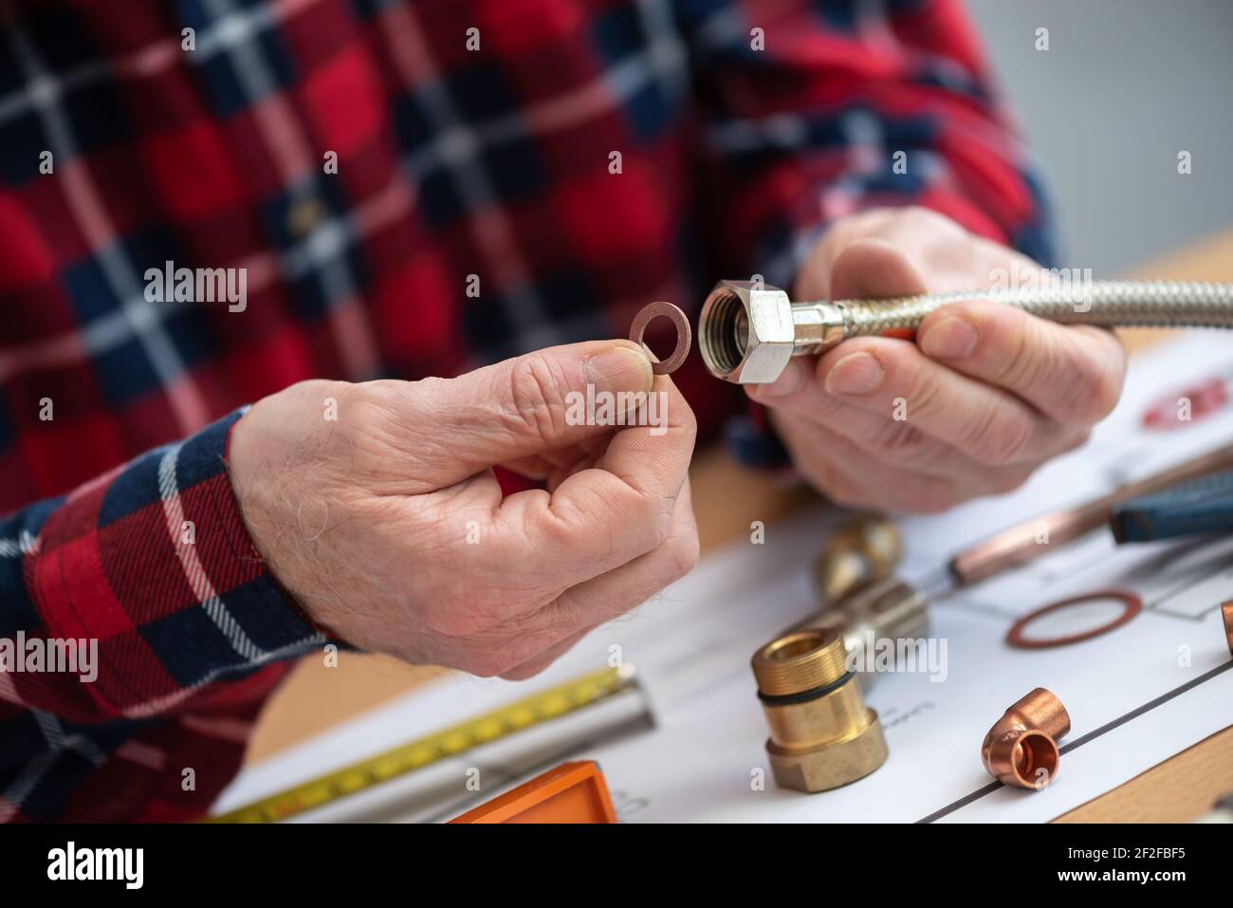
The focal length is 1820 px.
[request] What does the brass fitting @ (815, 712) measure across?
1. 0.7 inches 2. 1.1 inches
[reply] 2
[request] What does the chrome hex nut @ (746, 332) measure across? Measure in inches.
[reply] 1.1 inches
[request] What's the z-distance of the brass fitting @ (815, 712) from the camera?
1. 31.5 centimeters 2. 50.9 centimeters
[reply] 2
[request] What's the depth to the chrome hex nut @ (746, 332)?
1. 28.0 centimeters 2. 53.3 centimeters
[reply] 2
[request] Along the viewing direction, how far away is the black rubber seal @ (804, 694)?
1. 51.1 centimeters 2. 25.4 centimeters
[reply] 1
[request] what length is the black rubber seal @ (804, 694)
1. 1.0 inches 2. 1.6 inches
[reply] 1
